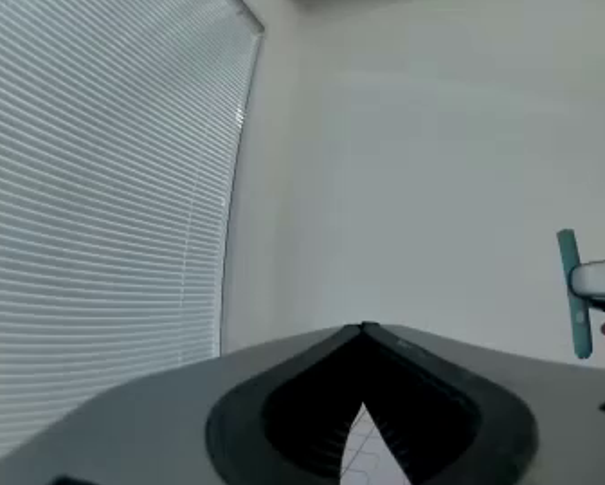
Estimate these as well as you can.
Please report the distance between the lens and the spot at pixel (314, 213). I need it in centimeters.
Looks like 119.8 cm.

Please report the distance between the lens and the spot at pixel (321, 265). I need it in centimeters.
Looks like 115.2 cm.

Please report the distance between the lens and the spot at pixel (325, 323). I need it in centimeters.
Looks like 111.4 cm.

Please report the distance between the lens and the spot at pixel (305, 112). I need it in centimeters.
Looks like 129.9 cm.

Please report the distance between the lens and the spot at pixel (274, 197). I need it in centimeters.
Looks like 127.2 cm.

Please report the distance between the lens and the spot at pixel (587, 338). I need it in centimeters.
Looks like 13.2 cm.

